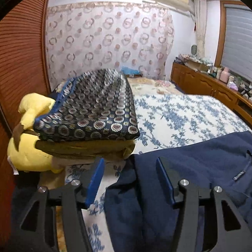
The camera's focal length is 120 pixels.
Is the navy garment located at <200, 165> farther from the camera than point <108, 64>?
No
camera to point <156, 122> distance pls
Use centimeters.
30 cm from the camera.
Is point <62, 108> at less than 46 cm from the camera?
Yes
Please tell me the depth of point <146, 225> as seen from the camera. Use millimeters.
I'd say 112 mm.
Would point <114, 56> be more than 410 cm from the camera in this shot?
No
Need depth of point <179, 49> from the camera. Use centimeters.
Depth: 185 cm.
